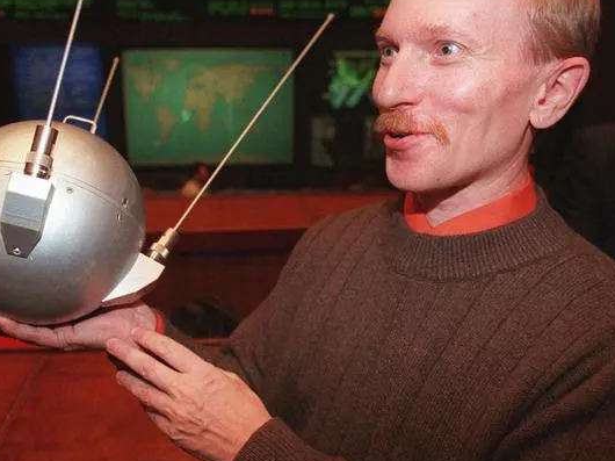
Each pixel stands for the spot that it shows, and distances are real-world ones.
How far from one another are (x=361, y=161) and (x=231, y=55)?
2.97 metres

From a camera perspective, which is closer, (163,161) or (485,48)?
(485,48)

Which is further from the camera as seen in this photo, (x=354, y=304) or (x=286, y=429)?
(x=354, y=304)

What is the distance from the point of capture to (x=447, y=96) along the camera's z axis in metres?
1.04

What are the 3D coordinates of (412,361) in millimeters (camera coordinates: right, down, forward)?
(191, 242, 1078)

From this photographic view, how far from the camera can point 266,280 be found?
3.49 m

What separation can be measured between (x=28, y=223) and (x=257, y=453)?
522mm

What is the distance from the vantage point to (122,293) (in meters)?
0.90

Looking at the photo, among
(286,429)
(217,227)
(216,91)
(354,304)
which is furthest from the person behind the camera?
(216,91)

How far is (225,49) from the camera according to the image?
9685 millimetres

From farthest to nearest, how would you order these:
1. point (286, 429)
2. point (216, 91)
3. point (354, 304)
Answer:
point (216, 91), point (354, 304), point (286, 429)

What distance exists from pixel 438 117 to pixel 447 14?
177 mm

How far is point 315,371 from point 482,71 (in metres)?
0.67

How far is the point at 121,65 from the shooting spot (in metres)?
9.69

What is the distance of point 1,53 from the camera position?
8.74m

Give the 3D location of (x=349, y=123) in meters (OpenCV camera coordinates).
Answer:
(0.73, -1.88, 10.09)

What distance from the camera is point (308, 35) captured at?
964 cm

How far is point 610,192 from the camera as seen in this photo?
1.99m

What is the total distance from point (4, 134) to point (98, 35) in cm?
914

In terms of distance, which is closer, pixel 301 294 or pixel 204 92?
pixel 301 294

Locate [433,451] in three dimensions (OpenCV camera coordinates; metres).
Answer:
(0.22, 0.39, 1.03)

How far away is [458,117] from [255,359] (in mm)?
746

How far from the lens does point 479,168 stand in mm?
1094
